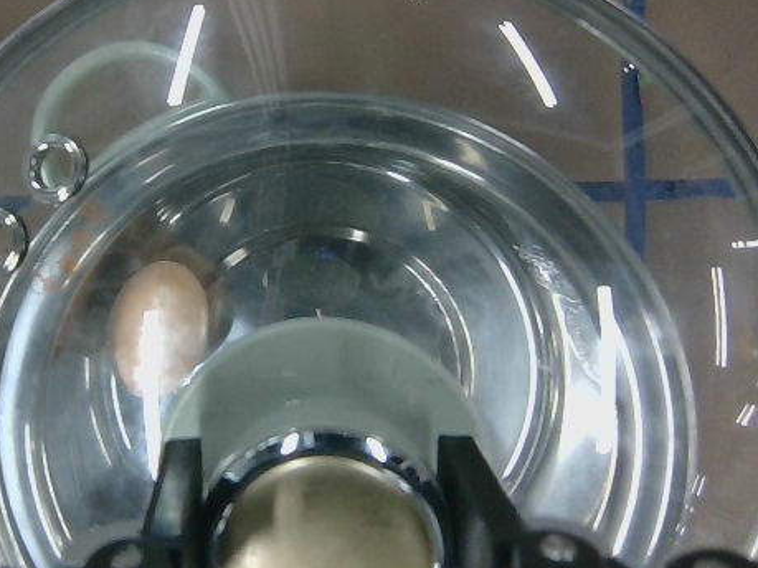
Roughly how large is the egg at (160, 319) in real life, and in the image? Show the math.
True size ~ 5.1 cm
Edge pixels: (160, 261), (160, 395)
Apparent size = 395 - 261 = 134 px
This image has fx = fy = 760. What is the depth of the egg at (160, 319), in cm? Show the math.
Depth = focal length * true size / apparent size = 760 * 5.1 / 134 = 28.9 cm
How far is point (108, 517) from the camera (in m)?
0.267
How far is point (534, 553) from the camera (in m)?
0.110
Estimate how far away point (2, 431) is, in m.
0.242
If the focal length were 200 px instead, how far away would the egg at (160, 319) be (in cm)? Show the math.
Depth = focal length * true size / apparent size = 200 * 5.1 / 134 = 7.6 cm
